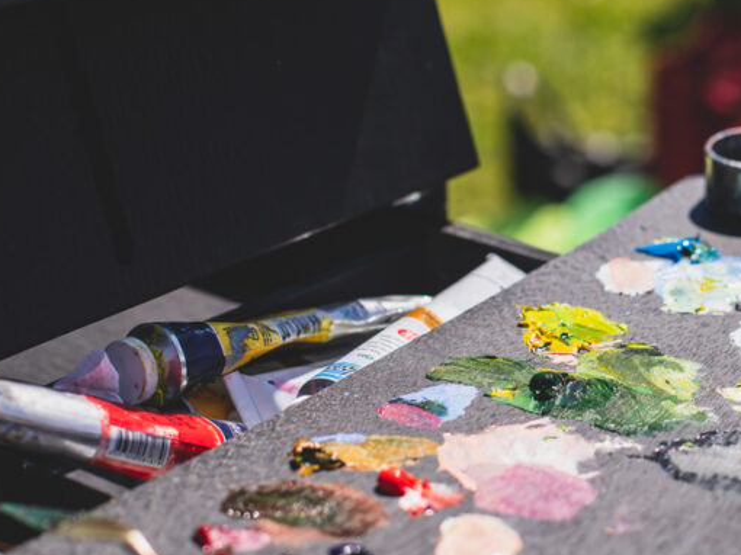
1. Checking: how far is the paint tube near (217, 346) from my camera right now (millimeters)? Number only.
663
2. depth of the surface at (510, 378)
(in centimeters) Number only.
63.2
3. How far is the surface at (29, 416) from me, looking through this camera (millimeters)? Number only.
588
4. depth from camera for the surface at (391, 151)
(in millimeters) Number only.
762
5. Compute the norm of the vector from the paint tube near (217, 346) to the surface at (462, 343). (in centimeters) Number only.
8.0
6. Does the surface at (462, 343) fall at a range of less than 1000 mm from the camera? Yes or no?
yes
